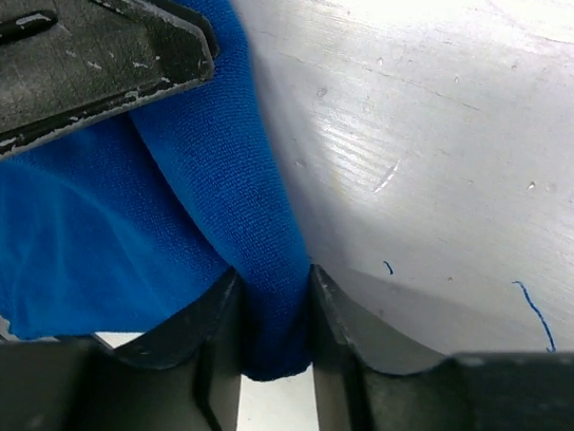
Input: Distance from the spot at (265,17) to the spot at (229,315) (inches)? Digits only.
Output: 3.9
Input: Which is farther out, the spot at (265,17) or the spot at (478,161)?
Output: spot at (265,17)
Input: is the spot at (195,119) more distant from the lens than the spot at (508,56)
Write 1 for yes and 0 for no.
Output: 1
